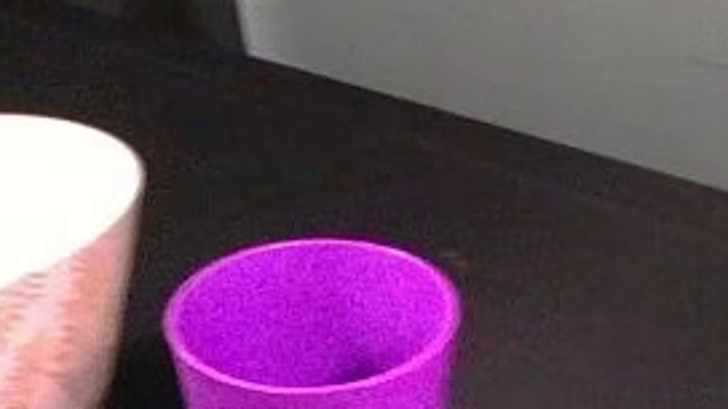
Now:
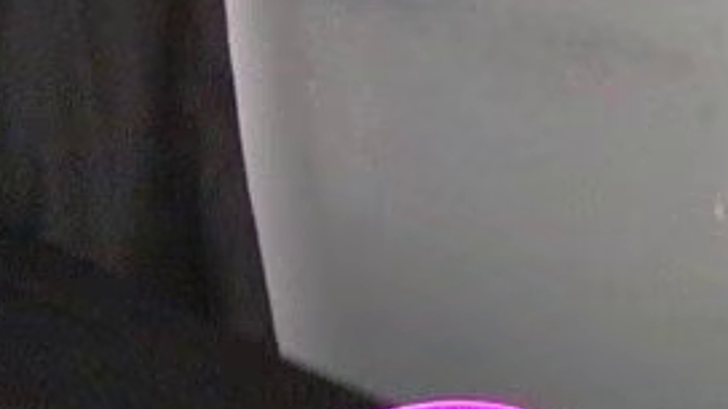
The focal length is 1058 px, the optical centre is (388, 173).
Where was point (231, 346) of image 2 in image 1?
[209, 53]
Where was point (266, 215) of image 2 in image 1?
[250, 3]
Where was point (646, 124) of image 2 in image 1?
out of view
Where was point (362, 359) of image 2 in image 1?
hidden
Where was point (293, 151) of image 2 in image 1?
out of view
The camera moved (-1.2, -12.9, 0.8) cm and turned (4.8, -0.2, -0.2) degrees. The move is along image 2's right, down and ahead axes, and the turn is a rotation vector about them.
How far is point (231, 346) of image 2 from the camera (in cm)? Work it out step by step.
In image 1: (209, 53)
Lens distortion: small
Without the rotation = (209, 53) rotated by (-4.8, 0.2, 0.2) degrees = (214, 142)
Disparity in y = 142 - 346 = -204 px
Pixels from centre = 142 - 173 = -31 px
Depth = (focal length × move down - pixels from centre × move ahead) / disparity = (1058 × (-12.9) - (-31) × 0.8) / (-204) = (-13648.2 - (-24.8)) / (-204) = -13623.4 / (-204) = 66.8 cm
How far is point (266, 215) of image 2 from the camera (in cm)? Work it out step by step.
In image 1: (250, 3)
Lens distortion: small
Without the rotation = (250, 3) rotated by (-4.8, 0.2, 0.2) degrees = (256, 93)
Disparity in y = 93 - 215 = -122 px
Pixels from centre = 93 - 173 = -80 px
Depth = (focal length × move down - pixels from centre × move ahead) / disparity = (1058 × (-12.9) - (-80) × 0.8) / (-122) = (-13648.2 - (-64)) / (-122) = -13584.2 / (-122) = 111.3 cm
